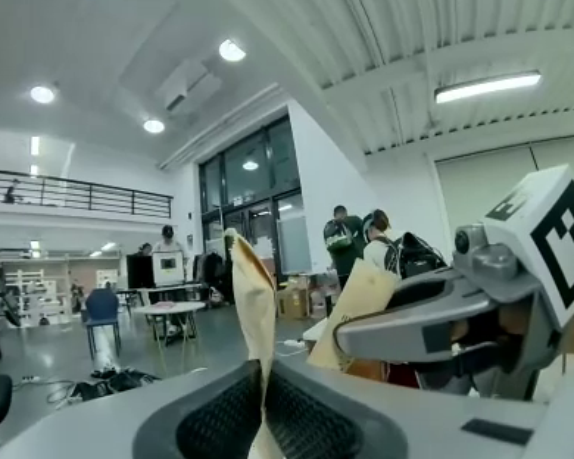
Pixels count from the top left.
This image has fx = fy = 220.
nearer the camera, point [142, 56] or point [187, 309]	Point [187, 309]
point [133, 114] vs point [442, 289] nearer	Point [442, 289]
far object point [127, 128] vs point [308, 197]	Point [127, 128]
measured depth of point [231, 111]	5.04 m
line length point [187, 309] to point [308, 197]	3.41 m
